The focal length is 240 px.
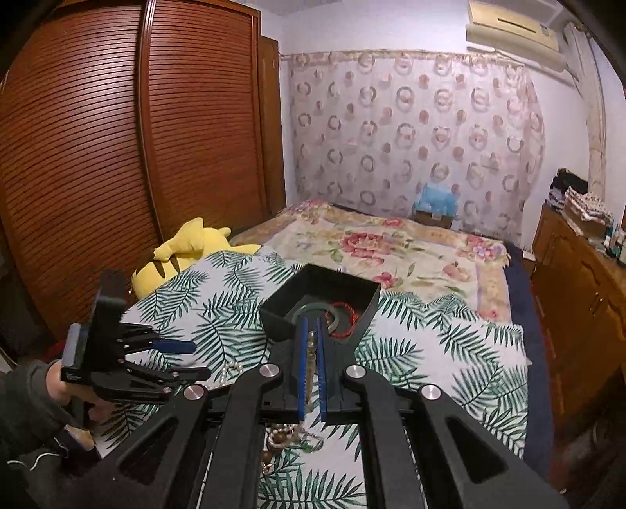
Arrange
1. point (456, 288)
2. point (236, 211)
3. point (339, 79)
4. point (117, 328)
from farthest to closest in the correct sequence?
point (339, 79), point (236, 211), point (456, 288), point (117, 328)

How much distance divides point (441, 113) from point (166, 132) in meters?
1.895

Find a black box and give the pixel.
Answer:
(274, 309)

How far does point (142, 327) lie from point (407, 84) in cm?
219.8

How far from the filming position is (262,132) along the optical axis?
1.285 meters

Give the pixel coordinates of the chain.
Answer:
(312, 352)

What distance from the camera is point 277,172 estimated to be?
2260mm

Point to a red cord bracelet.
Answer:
(348, 313)

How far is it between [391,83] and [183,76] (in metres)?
1.602

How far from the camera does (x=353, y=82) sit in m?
1.638

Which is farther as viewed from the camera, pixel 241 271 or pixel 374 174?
pixel 374 174

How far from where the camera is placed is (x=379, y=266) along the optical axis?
101.5 centimetres

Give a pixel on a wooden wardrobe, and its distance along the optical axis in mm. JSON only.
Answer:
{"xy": [117, 157], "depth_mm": 654}

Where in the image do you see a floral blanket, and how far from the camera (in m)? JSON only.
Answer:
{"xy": [375, 243], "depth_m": 1.204}

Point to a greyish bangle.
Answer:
(309, 308)

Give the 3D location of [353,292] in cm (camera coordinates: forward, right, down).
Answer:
(37.2, 6.5, 4.4)

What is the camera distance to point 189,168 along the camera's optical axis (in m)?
0.951

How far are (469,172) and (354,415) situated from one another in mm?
2112

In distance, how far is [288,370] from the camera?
0.275 ft

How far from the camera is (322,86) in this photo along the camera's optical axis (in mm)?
1781

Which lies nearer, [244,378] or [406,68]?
[244,378]

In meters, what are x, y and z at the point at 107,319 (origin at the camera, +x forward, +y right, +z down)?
(0.143, -0.169, 0.046)

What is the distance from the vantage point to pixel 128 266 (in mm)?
827
